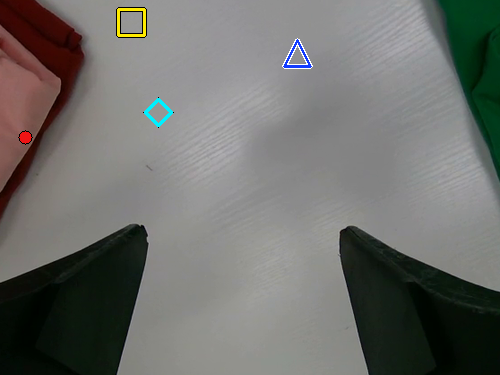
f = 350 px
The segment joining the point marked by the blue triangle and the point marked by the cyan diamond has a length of 12.2 cm.
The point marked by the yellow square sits 27.9 cm from the camera.
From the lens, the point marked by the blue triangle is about 27.0 cm away.
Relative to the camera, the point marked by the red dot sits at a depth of 26.7 cm.
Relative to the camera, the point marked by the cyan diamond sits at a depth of 29.3 cm.
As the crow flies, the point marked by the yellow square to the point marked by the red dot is 12.1 cm.
